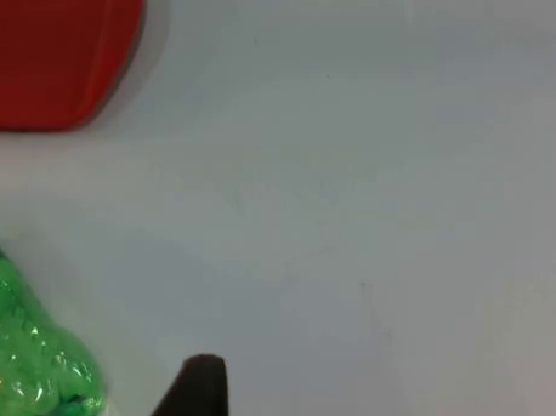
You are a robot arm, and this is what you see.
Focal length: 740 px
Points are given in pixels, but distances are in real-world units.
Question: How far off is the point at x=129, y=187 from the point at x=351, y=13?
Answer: 258mm

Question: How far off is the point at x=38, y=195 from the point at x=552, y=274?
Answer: 340mm

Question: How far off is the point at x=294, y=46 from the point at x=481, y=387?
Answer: 317mm

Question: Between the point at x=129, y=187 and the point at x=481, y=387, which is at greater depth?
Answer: The point at x=129, y=187

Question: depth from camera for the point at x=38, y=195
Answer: 504mm

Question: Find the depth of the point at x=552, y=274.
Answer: 468mm

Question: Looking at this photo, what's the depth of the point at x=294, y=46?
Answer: 608mm

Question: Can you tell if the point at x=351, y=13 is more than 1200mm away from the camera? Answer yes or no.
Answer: No

